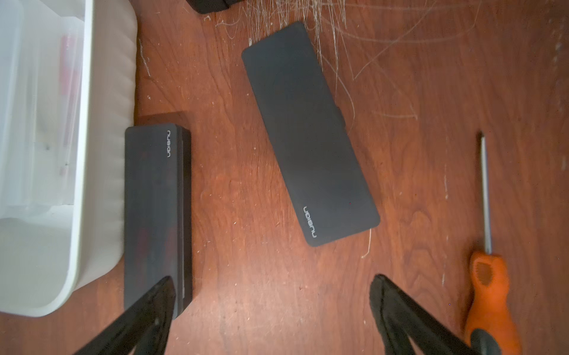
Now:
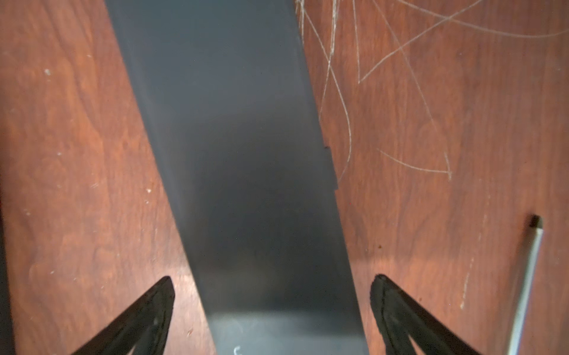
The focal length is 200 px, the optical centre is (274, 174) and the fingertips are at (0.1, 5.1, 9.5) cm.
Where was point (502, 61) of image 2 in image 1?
[432, 53]
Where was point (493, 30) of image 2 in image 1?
[422, 40]
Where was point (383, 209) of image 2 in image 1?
[379, 142]
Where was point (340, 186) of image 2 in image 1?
[351, 132]
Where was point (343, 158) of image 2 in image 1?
[351, 117]
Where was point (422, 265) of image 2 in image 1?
[411, 172]
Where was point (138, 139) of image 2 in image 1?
[250, 125]
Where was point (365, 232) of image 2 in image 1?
[371, 156]
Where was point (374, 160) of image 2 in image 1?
[368, 116]
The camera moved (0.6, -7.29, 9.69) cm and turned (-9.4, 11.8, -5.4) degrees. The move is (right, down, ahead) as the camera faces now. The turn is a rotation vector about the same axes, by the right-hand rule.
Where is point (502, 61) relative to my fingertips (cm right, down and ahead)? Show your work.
Match in image 1: (432, 53)
Lens distortion: small
With the camera's turn undone = (432, 53) rotated by (9.4, -11.8, 5.4) degrees = (397, 38)
Disparity in x = 397 - 502 = -105 px
Pixels from centre = 397 - 274 = 123 px
Depth = (focal length * move right - pixels from centre * move ahead) / disparity = (200 * 0.6 - 123 * 9.69) / (-105) = (120 - 1191.87) / (-105) = -1071.87 / (-105) = 10.2 cm
Right of the camera: about 11.7 cm
Down from the camera: about -5.4 cm
From the fingertips = (right, down, depth) - fingertips = (11.7, -5.4, 10.2) - (0.1, 5.1, 9.5) = (11.6, -10.5, 0.7) cm
Between the fingers? no
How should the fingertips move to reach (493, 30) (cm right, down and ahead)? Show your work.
Match in image 1: (422, 40)
Lens distortion: small
With the camera's turn undone = (422, 40) rotated by (9.4, -11.8, 5.4) degrees = (392, 22)
Disparity in x = 392 - 493 = -101 px
Pixels from centre = 392 - 274 = 118 px
Depth = (focal length * move right - pixels from centre * move ahead) / disparity = (200 * 0.6 - 118 * 9.69) / (-101) = (120 - 1143.42) / (-101) = -1023.42 / (-101) = 10.1 cm
Right of the camera: about 11.1 cm
Down from the camera: about -6.8 cm
From the fingertips = (right, down, depth) - fingertips = (11.1, -6.8, 10.1) - (0.1, 5.1, 9.5) = (11.0, -11.9, 0.6) cm
Between the fingers? no
